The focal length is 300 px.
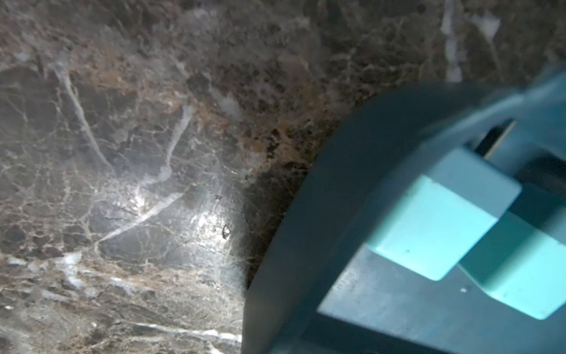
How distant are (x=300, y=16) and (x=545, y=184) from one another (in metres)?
0.122

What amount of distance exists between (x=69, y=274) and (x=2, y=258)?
2.7cm

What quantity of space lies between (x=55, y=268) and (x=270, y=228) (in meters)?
0.099

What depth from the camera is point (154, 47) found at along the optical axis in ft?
0.333

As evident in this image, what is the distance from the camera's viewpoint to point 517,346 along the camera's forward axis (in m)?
0.183

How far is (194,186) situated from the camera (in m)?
0.120

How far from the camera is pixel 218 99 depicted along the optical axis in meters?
0.110

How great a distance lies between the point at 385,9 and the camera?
4.30 inches

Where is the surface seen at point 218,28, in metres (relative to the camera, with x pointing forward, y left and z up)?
(0.103, 0.022, 0.047)

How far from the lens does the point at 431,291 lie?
6.14 inches

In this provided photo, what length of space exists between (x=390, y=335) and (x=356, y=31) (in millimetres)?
146

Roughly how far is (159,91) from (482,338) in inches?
8.36

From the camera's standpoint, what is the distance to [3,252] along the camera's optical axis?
118mm

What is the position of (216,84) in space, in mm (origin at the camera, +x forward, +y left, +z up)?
(108, 25, 31)

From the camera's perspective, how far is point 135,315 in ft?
0.457

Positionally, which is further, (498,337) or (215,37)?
(498,337)

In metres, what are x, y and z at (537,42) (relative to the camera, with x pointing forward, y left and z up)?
(0.122, -0.095, 0.046)

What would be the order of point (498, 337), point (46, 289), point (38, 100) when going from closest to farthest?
point (38, 100) → point (46, 289) → point (498, 337)

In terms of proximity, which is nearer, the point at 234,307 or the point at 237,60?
the point at 237,60

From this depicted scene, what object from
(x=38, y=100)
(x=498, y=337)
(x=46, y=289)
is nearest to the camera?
(x=38, y=100)

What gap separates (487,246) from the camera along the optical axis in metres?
0.132

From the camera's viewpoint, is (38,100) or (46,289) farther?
(46,289)
